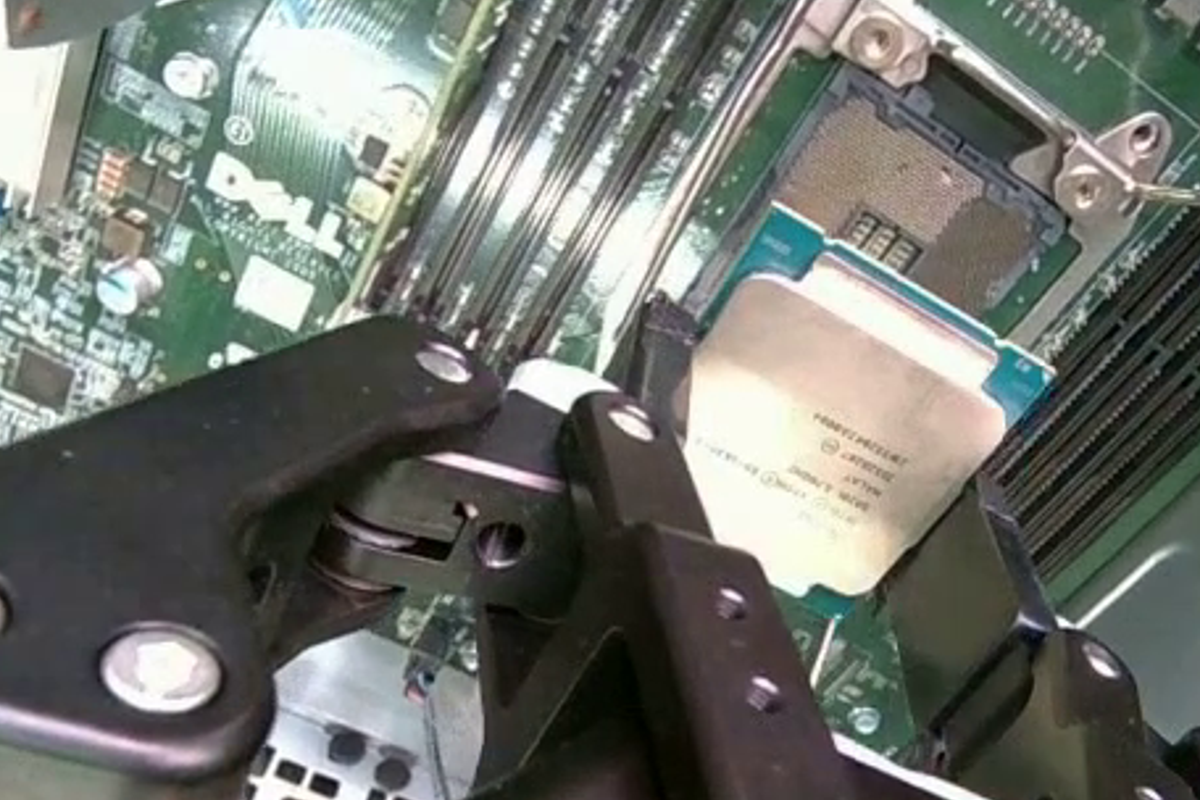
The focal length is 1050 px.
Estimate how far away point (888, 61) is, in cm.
17.2
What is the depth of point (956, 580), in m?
0.143
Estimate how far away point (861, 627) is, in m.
0.255
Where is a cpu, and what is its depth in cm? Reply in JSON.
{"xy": [848, 430], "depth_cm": 14.4}
